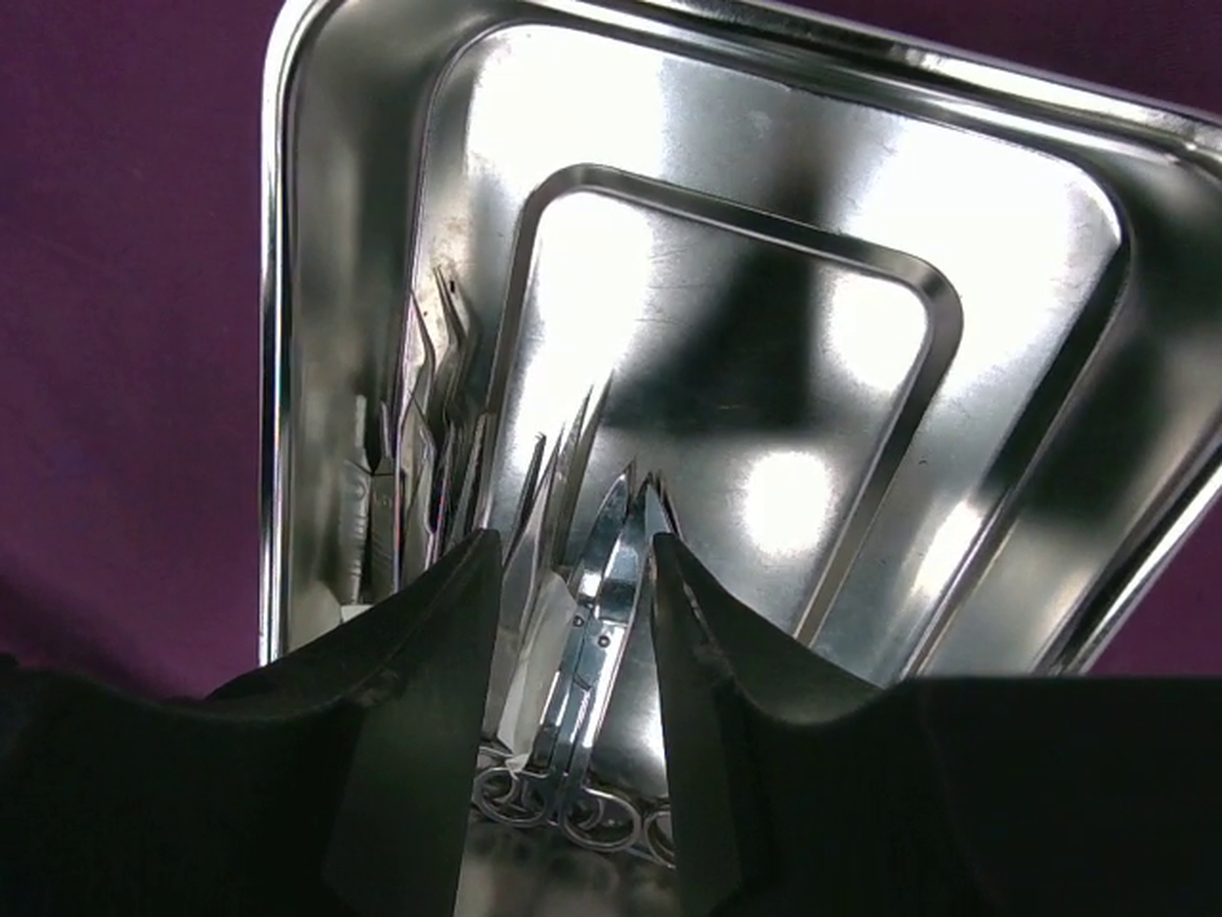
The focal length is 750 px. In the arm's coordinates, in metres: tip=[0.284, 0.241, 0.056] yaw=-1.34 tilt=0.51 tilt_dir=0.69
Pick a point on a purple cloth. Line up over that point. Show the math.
Purple cloth: pixel (128, 100)
Going straight down, the gripper lands at: (615, 475)
Gap right in the image ≈ -0.116 m
Gap up in the image ≈ 0.084 m
Image right, in the arm's axes = (cos(yaw), sin(yaw)) = (cos(-1.34), sin(-1.34)) = (0.229, -0.973)
Image up, in the arm's axes = (-sin(yaw), cos(yaw)) = (0.973, 0.229)
Move = gap right * image right + gap up * image up = -0.116 * (0.229, -0.973) + 0.084 * (0.973, 0.229) = (0.055, 0.132) m
New position = tip + move = (0.284, 0.241) + (0.055, 0.132) = (0.339, 0.373) m
Length of the move = sqrt(0.055^2 + 0.132^2) = 0.143 m
Lined up before moving (within 0.02 m)? 0.143 >= 0.02, so no
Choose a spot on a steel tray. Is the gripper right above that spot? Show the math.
Steel tray: pixel (892, 285)
Going straight down, the gripper lands at: (615, 475)
Gap right in the image ≈ 0.057 m
Gap up in the image ≈ 0.049 m
Image right, in the arm's axes = (cos(yaw), sin(yaw)) = (cos(-1.34), sin(-1.34)) = (0.229, -0.973)
Image up, in the arm's axes = (-sin(yaw), cos(yaw)) = (0.973, 0.229)
Move = gap right * image right + gap up * image up = 0.057 * (0.229, -0.973) + 0.049 * (0.973, 0.229) = (0.061, -0.044) m
New position = tip + move = (0.284, 0.241) + (0.061, -0.044) = (0.345, 0.197) m
Length of the move = sqrt(0.061^2 + (-0.044)^2) = 0.075 m
Lined up (within 0.02 m)? 0.075 >= 0.02, so no
